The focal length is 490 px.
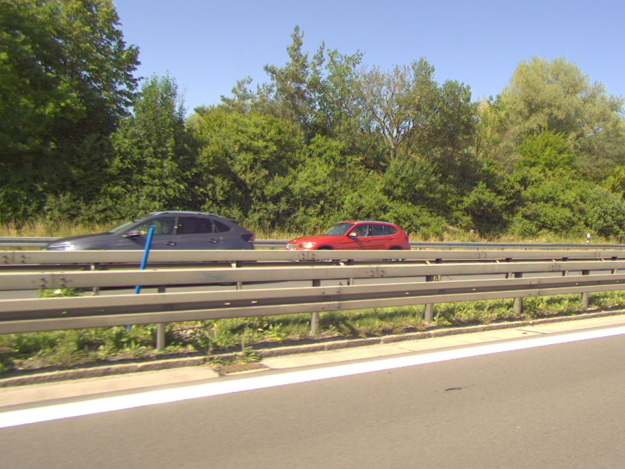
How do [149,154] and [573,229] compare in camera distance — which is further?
[573,229]

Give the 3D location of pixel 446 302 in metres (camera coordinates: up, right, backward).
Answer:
(-1.08, 2.21, -8.05)

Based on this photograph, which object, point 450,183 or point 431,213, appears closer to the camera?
point 431,213

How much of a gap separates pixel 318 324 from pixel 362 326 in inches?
25.4

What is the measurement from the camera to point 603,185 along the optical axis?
40.6 metres

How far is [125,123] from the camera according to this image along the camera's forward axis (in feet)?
77.7

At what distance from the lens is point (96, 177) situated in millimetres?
22785

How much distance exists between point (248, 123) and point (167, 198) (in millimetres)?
6029

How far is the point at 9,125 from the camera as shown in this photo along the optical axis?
2159 centimetres

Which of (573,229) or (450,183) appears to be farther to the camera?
(573,229)

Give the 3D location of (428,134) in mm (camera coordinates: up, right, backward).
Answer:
(6841, 8348, -34851)

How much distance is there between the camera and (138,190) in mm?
23500

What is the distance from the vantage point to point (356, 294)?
6.64 m

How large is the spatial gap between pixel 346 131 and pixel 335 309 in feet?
82.7

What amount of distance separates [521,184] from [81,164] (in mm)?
30007

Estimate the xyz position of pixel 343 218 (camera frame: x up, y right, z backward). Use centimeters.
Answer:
(87, 176, -2775)

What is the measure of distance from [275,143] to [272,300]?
23.1 metres

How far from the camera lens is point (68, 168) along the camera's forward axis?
22327 mm

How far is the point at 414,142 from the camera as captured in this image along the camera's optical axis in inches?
1307

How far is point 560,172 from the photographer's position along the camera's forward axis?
41.6m

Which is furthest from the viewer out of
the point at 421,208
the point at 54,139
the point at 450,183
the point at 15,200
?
the point at 450,183

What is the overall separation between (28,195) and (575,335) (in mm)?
21426

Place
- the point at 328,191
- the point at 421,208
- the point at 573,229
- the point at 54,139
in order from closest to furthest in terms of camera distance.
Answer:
the point at 54,139 < the point at 328,191 < the point at 421,208 < the point at 573,229
